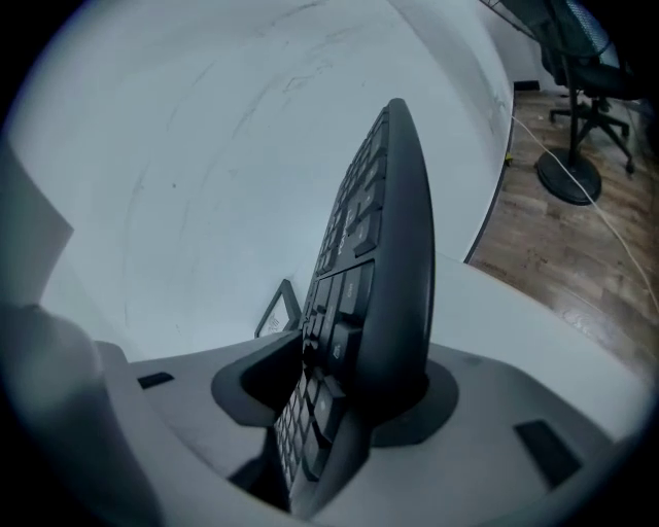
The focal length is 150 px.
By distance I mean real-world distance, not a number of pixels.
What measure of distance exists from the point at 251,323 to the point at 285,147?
342 mm

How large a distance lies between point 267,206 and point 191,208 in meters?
0.119

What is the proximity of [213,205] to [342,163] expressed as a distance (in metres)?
0.216

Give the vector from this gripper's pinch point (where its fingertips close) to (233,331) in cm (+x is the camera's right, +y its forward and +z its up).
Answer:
(-21.2, 18.7, -10.7)

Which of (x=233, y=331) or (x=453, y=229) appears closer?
(x=233, y=331)

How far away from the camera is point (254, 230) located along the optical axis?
23.3 cm

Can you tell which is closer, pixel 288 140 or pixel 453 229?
pixel 288 140

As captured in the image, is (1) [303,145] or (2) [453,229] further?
(2) [453,229]

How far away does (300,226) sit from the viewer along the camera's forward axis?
10.27 inches

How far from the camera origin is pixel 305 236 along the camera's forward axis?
0.271 m

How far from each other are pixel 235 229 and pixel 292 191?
10.9cm

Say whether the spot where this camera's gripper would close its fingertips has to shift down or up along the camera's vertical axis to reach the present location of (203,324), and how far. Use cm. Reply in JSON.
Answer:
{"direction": "down", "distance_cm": 8.3}

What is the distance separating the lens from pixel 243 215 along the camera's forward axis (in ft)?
0.711

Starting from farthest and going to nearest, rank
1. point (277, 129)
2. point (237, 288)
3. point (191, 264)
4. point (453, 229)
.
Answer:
1. point (453, 229)
2. point (237, 288)
3. point (191, 264)
4. point (277, 129)

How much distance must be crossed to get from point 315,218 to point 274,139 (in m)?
0.142

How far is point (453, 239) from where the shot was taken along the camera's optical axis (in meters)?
0.467

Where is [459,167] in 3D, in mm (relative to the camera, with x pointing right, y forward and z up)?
(386, 347, 279)

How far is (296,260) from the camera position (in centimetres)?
28.4

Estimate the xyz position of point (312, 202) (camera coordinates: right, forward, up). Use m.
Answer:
(-0.032, 0.251, 0.097)

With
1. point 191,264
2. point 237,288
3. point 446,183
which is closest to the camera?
point 191,264

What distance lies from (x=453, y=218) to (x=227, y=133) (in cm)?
60.9

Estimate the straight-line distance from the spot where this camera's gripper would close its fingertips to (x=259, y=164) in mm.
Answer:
234

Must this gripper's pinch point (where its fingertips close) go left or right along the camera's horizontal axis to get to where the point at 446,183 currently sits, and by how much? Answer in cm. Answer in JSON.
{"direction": "right", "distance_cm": 32.7}

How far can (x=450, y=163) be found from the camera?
0.327 m

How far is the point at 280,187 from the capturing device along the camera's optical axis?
22.2 cm

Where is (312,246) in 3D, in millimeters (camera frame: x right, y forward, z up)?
(-35, 284, 25)

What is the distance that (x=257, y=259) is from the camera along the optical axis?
0.255 m
